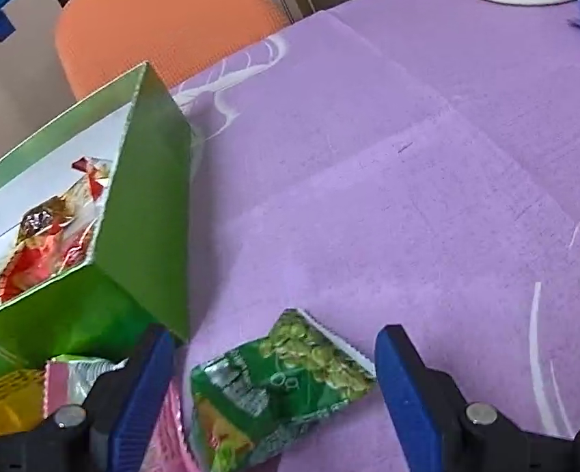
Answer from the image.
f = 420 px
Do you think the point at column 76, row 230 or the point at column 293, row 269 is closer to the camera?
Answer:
point at column 293, row 269
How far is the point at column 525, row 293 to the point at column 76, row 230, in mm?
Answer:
244
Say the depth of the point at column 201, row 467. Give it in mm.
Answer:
120
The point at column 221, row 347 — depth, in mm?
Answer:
183
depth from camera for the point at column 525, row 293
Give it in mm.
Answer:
142
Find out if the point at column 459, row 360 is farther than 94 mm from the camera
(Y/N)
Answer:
Y
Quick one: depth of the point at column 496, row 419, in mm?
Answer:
74
